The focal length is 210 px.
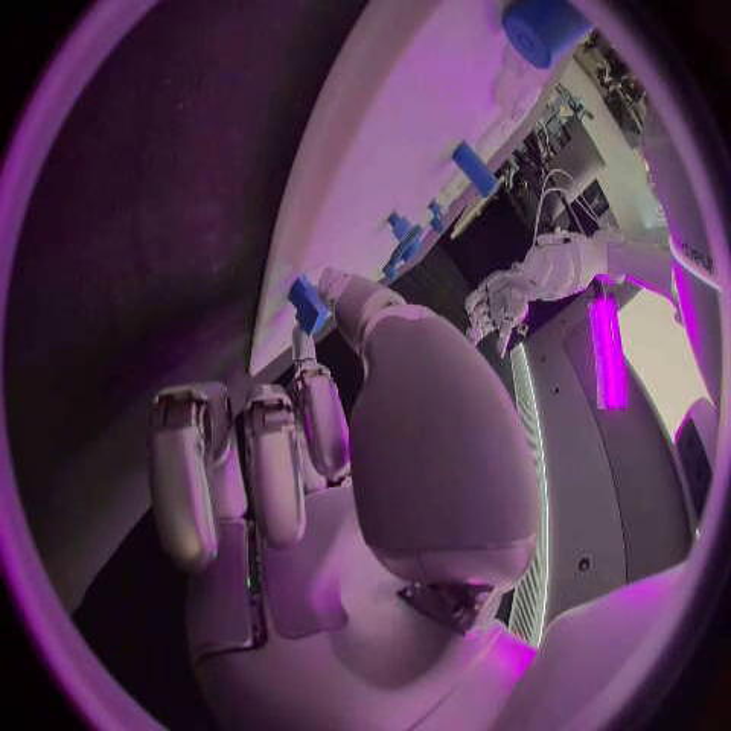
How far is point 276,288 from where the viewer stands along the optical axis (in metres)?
0.101

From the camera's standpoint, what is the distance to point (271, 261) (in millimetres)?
84

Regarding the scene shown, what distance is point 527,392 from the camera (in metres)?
1.783

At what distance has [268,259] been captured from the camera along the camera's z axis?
0.086 m

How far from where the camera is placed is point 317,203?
0.067m

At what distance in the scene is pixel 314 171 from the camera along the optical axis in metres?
0.058

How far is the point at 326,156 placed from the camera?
5.4 centimetres

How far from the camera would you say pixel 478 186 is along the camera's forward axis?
11.2 centimetres

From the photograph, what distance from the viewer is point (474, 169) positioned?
0.354 ft
